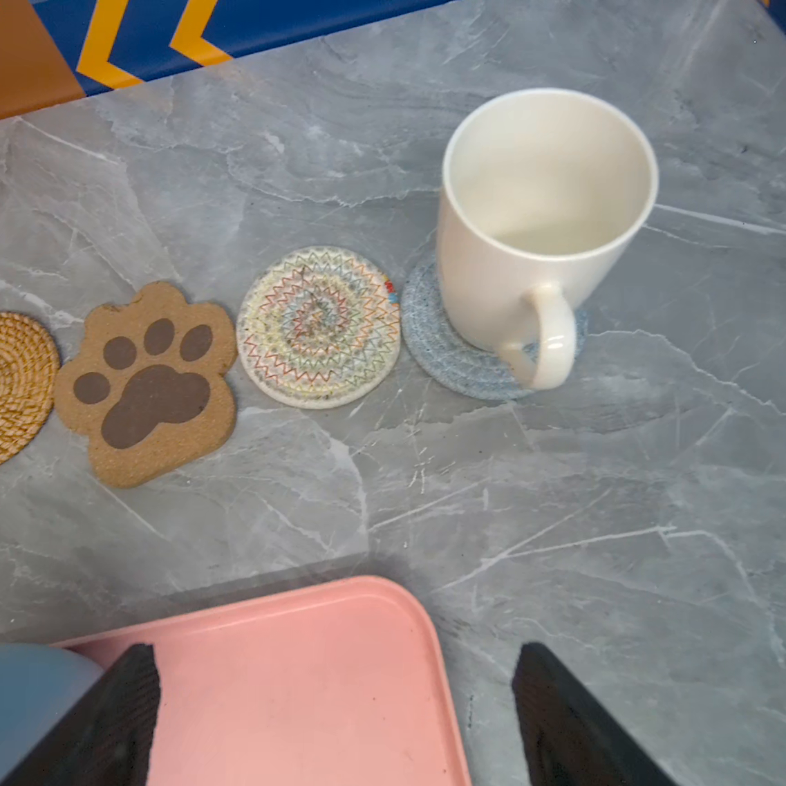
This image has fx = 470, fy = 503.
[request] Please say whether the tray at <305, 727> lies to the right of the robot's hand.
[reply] Nope
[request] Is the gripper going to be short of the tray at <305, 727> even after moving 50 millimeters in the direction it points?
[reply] Yep
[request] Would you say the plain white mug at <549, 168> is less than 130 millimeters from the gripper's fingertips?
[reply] Nope
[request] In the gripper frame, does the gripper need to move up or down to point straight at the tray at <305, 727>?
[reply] Down
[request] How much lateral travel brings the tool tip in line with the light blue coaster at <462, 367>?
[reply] Right 72 millimeters
